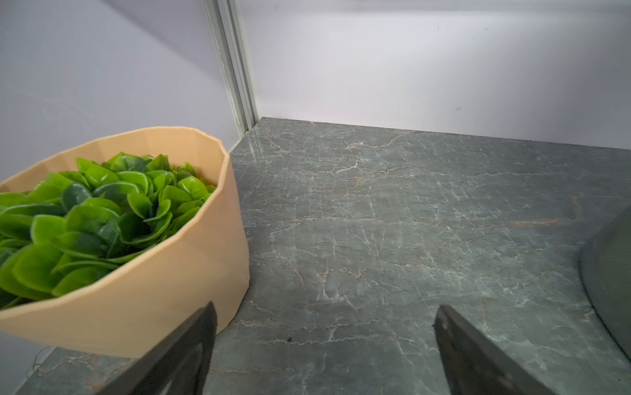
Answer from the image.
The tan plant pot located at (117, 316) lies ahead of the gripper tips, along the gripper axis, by 0.6 cm.
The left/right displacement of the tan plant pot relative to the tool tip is 9.1 cm to the left.
